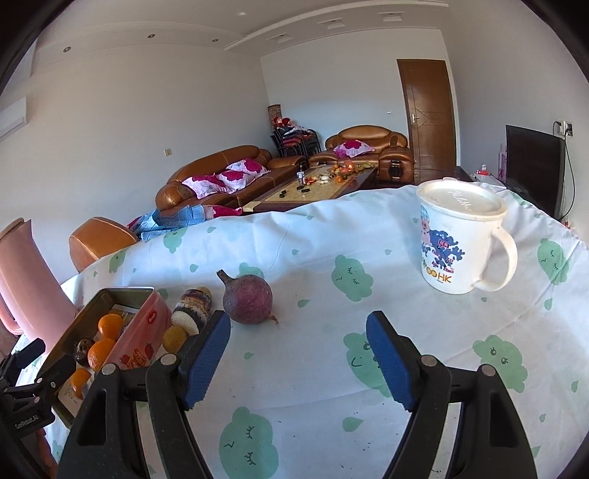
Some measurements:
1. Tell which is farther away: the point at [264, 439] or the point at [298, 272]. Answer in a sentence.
The point at [298, 272] is the farther one.
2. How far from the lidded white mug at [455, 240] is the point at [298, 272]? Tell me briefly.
Around 18.1 centimeters, point to point.
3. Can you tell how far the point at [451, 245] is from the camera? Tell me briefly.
16.8 centimeters.
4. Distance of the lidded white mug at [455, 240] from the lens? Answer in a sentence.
The lidded white mug at [455, 240] sits about 16.3 centimeters away.
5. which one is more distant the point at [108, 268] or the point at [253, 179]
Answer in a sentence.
The farther one is the point at [253, 179].
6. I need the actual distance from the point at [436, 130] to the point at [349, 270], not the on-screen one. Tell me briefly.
About 425.3 centimeters.
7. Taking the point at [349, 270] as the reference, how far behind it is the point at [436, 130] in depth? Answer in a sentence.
It's 273.6 centimeters farther away.
